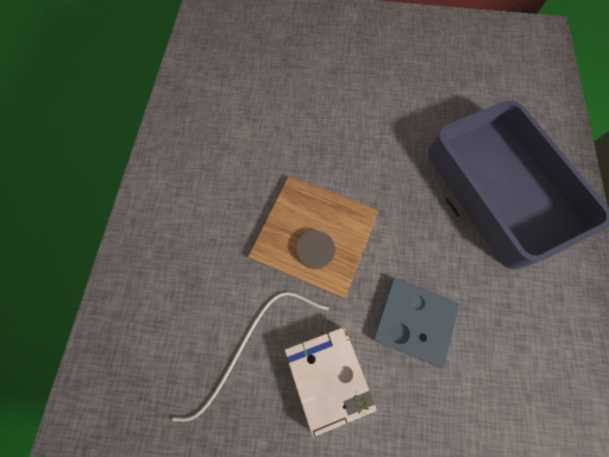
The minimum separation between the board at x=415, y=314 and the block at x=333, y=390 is 0.03m.
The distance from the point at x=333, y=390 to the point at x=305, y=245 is 0.19m.
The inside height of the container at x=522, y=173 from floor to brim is 0.04m.
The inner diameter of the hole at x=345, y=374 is 0.02m.
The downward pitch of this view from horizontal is 70 deg.
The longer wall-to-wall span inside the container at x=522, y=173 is 0.21m.
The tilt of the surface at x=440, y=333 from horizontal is 0 deg.
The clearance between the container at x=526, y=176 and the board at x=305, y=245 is 0.12m.
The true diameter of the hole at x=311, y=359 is 0.01m.
